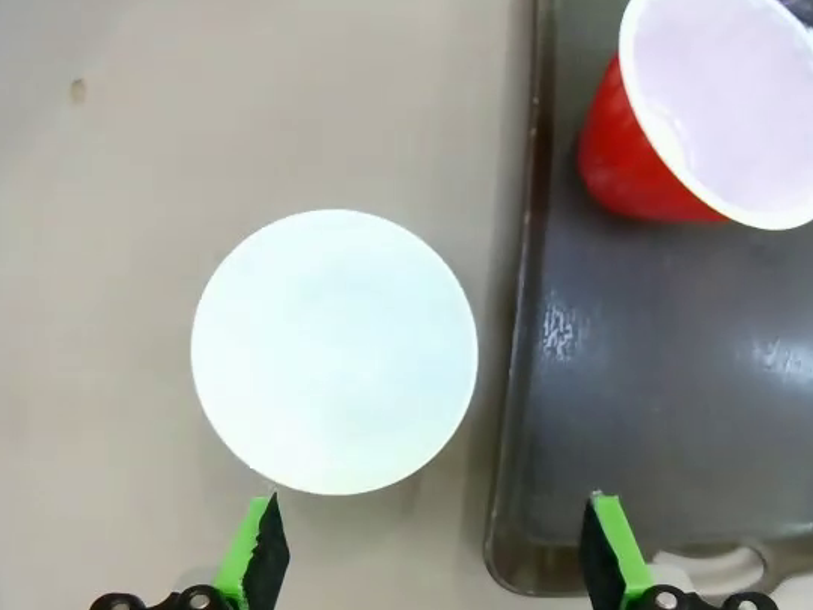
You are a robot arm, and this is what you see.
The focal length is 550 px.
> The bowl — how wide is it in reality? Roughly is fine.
Approx. 0.12 metres.
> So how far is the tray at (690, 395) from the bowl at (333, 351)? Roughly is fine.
Approx. 0.19 metres.
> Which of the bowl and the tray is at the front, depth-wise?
The bowl.
